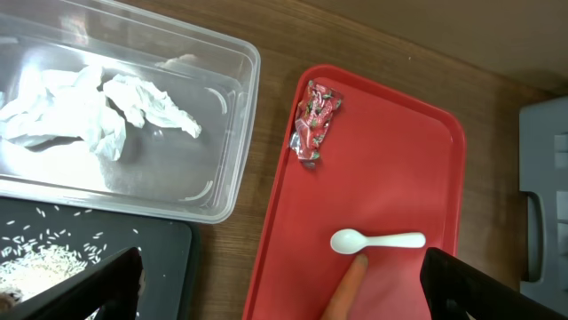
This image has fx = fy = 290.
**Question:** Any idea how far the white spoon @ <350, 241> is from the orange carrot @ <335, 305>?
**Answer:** 8.1 centimetres

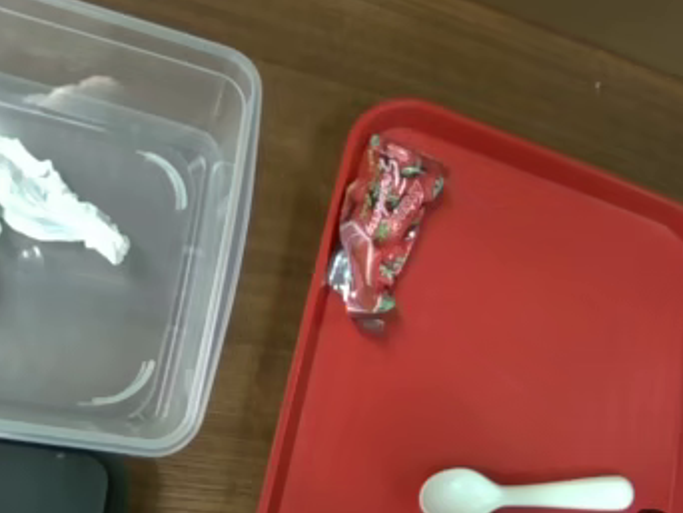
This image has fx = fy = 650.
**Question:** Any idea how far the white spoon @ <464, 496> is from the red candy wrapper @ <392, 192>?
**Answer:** 18.9 centimetres

